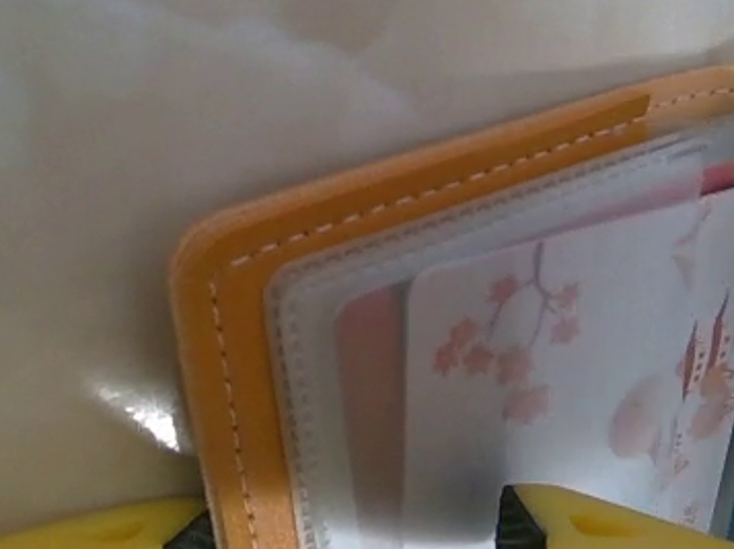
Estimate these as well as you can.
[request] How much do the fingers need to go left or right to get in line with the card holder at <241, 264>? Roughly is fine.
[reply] left by 0.01m
